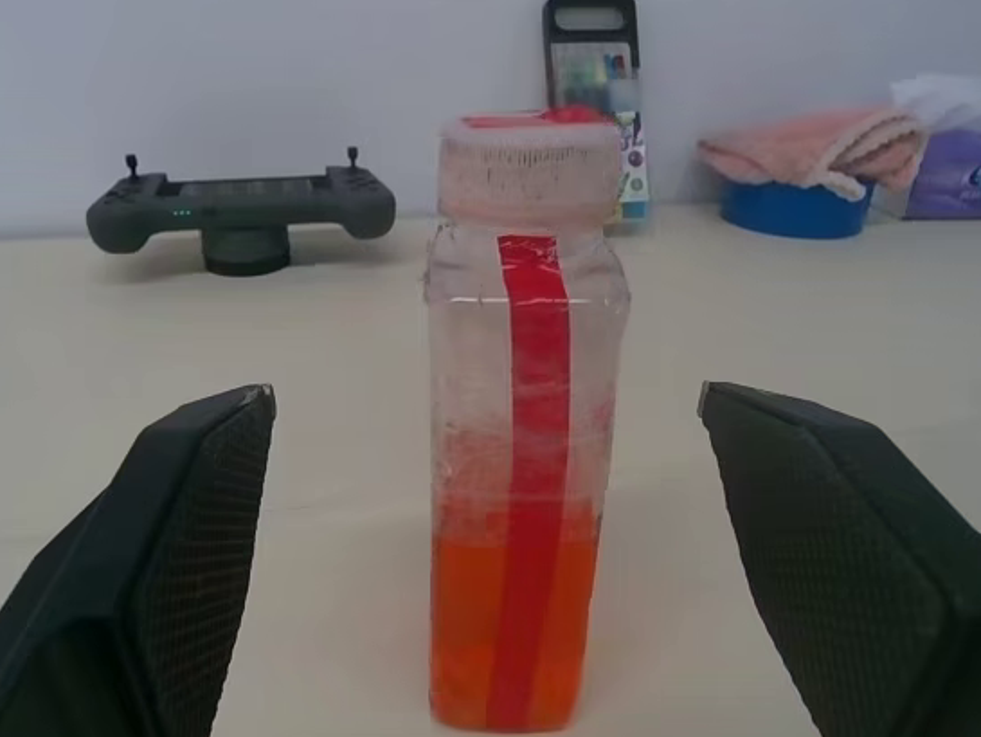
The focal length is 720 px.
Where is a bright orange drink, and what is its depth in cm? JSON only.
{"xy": [506, 629], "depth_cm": 17.6}
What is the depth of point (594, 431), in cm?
15.3
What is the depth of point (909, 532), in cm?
6.3
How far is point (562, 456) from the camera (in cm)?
15.5
